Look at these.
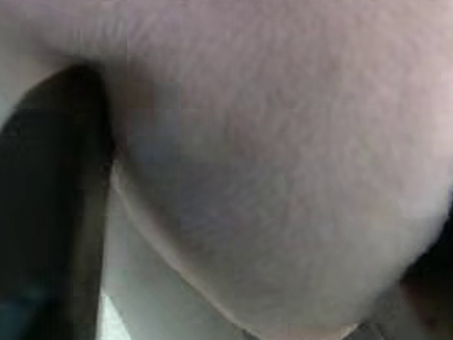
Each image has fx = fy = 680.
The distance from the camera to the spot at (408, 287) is 7.5 centimetres.
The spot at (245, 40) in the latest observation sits 6.5 centimetres from the camera.
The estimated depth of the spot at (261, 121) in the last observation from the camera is 6.8 centimetres.
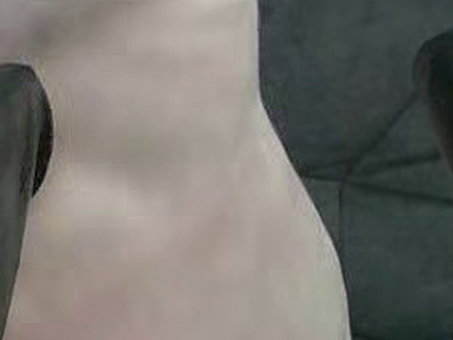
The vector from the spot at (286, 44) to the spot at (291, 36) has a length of 0.7 centimetres.
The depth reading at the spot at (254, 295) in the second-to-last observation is 8.0 centimetres.
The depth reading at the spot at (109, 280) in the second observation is 11.6 centimetres.
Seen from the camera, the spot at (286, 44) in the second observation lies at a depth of 52.3 centimetres.
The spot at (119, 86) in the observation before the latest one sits 7.5 centimetres from the camera.
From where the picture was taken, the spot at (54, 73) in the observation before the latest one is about 7.9 centimetres away.
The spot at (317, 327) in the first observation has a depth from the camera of 8.2 centimetres.
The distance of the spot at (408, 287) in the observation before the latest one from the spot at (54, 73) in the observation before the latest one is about 4.5 centimetres.
